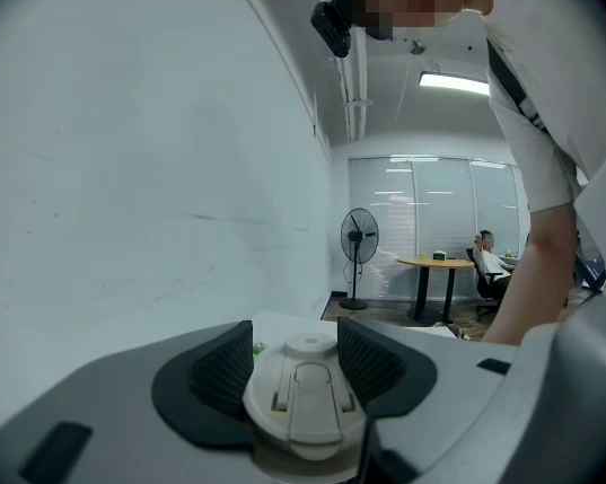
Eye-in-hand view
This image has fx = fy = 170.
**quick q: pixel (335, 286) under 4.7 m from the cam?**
yes

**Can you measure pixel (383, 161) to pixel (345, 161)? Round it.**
0.6 m

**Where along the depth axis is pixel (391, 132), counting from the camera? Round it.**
2.4 m

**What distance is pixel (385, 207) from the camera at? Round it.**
2.5 m

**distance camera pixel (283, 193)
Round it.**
0.8 m

